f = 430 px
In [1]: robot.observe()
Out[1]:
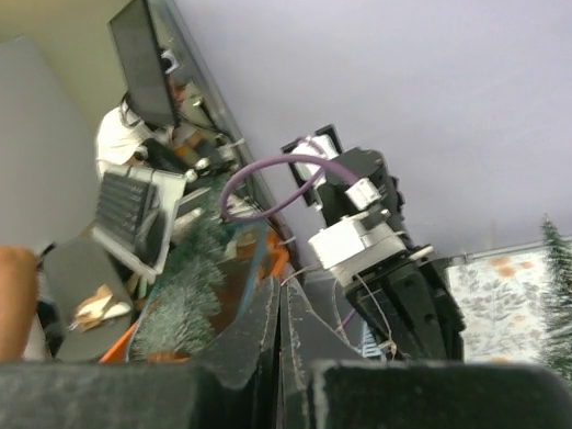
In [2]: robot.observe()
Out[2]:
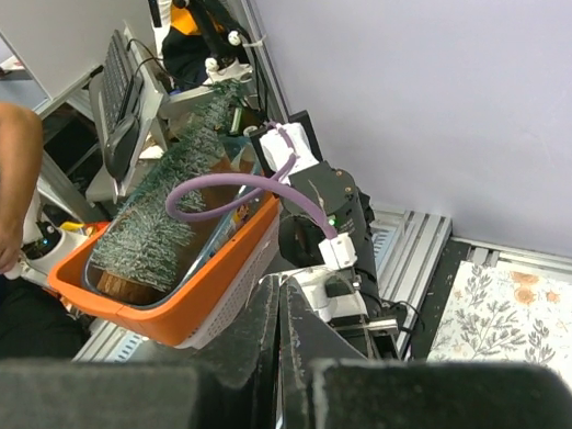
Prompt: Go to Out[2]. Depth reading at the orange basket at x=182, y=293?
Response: 0.601 meters

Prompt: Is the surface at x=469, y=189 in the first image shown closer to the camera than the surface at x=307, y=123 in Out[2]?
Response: Nope

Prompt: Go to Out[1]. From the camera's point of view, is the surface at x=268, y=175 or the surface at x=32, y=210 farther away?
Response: The surface at x=32, y=210

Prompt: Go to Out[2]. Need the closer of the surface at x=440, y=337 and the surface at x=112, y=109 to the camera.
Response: The surface at x=440, y=337

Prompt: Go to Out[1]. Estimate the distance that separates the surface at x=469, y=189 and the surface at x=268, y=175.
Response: 0.422 meters

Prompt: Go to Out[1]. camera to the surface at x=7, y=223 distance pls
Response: 2.047 meters

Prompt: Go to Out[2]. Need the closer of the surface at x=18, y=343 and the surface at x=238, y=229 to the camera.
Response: The surface at x=238, y=229

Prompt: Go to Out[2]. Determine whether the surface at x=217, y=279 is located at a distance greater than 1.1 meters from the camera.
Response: Nope

